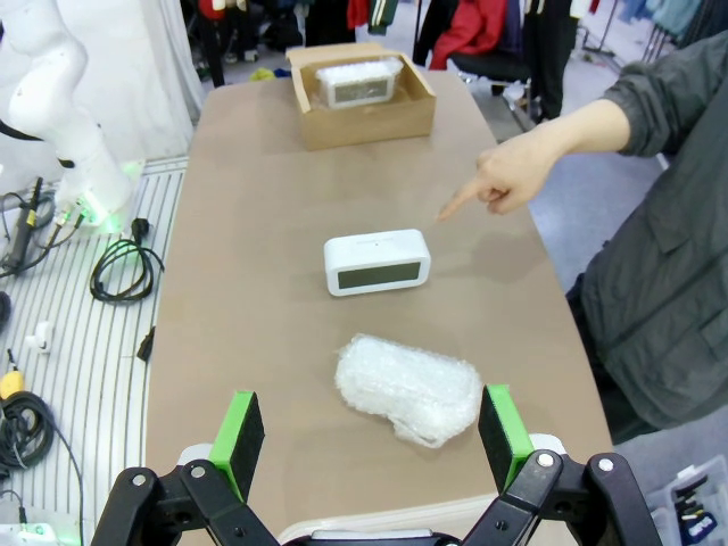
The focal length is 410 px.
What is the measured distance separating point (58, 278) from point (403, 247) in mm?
747

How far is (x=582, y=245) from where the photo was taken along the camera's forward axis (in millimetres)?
1792

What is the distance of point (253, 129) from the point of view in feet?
2.541

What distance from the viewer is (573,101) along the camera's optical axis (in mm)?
2534

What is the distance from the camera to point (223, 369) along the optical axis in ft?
1.664

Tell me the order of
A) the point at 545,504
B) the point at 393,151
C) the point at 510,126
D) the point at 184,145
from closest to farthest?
the point at 545,504 < the point at 393,151 < the point at 184,145 < the point at 510,126

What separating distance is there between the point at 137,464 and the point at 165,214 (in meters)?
0.523

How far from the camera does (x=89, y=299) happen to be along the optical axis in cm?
70.7

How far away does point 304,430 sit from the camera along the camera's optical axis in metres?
0.468

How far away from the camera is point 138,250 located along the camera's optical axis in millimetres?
744

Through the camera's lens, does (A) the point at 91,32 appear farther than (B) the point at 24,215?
Yes

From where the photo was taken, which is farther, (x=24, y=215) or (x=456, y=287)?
(x=24, y=215)

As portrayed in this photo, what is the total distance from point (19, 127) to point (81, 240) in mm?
341

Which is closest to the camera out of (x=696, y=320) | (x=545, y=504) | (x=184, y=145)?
(x=545, y=504)

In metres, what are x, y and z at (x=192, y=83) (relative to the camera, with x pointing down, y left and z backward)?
(-1.090, 0.946, -1.980)

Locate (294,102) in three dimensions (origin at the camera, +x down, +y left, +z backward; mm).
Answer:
(-380, 150, -824)

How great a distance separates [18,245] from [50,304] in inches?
7.65

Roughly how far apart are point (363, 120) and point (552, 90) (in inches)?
81.22

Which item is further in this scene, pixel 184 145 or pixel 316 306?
pixel 184 145

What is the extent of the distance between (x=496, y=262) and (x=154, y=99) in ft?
5.846

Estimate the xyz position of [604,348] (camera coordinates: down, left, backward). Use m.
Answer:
(0.117, -0.415, -0.629)

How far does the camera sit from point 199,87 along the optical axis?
2108mm

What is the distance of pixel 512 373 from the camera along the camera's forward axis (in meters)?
0.508
